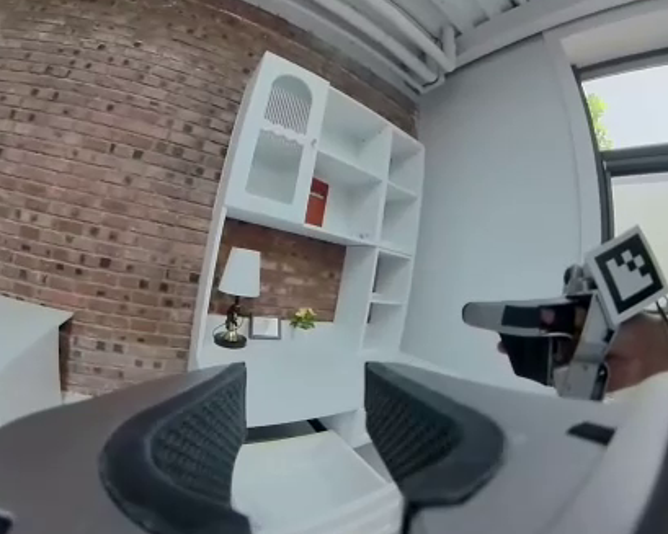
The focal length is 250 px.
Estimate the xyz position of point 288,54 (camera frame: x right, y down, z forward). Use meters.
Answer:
(-0.240, -1.239, 1.123)

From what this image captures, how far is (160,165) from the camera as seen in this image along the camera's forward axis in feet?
2.79

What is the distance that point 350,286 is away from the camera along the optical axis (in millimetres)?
1285

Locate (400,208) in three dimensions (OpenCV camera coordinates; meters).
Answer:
(0.399, -0.342, 1.417)

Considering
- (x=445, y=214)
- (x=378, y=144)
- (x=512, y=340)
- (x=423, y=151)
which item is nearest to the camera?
(x=512, y=340)

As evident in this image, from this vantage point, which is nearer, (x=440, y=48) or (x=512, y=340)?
(x=512, y=340)

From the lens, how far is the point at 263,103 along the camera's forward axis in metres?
0.77

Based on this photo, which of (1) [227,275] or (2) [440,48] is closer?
(1) [227,275]

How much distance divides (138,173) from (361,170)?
3.267ft

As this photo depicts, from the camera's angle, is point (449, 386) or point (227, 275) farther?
point (227, 275)

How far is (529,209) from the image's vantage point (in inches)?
44.60

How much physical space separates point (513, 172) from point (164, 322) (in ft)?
6.40

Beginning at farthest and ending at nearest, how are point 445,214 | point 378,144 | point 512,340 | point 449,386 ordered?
1. point 445,214
2. point 378,144
3. point 512,340
4. point 449,386

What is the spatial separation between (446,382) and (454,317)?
1536 millimetres

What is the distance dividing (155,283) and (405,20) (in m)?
1.90

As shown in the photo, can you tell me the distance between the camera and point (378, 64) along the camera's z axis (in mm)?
1472

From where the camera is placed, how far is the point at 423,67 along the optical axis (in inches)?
52.89

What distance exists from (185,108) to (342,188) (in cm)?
89.1

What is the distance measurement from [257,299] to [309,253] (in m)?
0.37

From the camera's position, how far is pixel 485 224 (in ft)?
4.37

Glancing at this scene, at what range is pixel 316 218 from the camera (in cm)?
115.3

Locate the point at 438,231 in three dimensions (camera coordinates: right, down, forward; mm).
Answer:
(694, -228, 1578)

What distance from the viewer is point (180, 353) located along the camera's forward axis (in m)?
0.98
